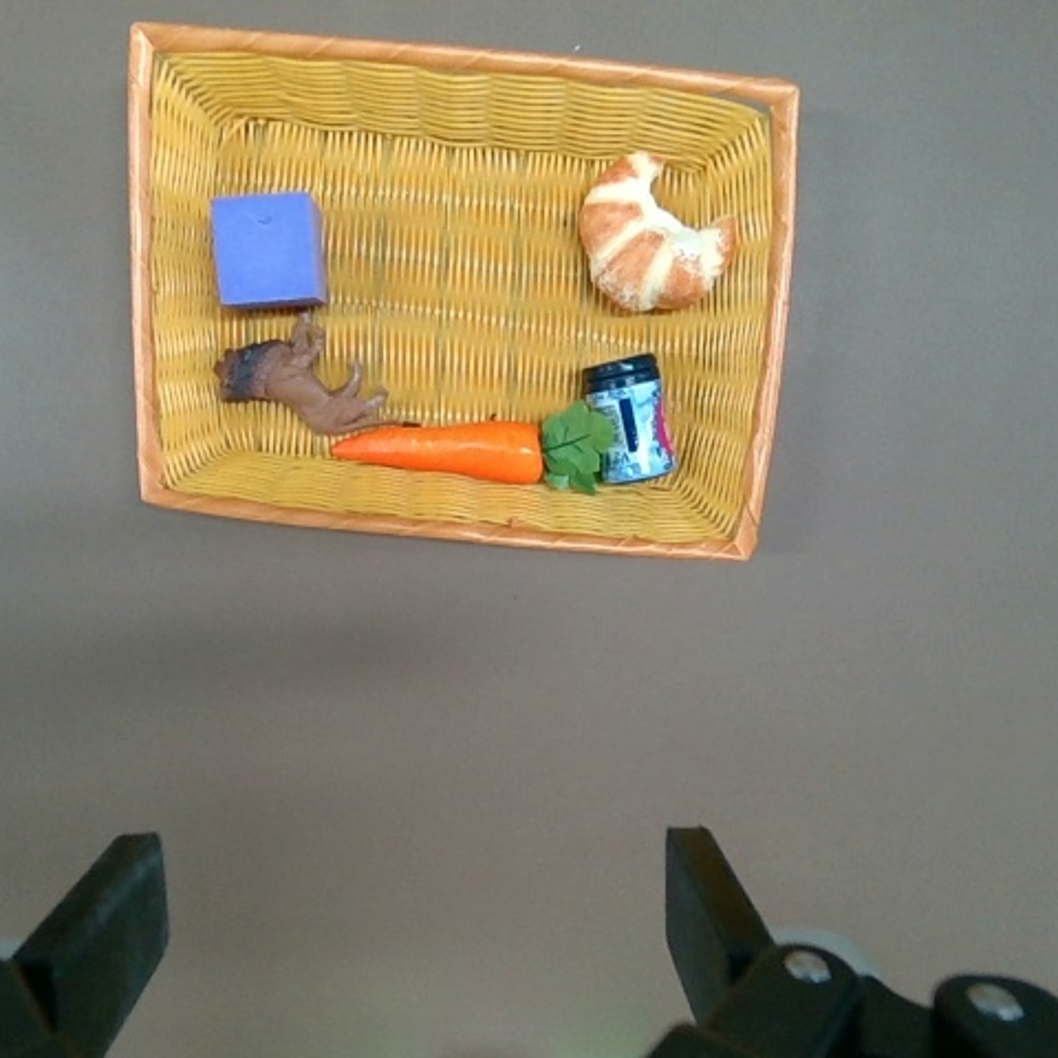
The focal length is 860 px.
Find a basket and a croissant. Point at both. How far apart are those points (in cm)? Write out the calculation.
Basket: pixel (448, 164), depth ≈ 55.9 cm
Croissant: pixel (653, 263), depth ≈ 52.2 cm
Gap across the image ≈ 14.8 cm
Depth gap = 55.9 − 52.2 = 3.7 cm
Total distance = √(gap across the image² + depth gap²) = √(14.8² + 3.7²) = 15.3 cm
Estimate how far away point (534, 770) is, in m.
0.627
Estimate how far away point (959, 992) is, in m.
0.098
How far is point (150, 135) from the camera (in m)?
0.499
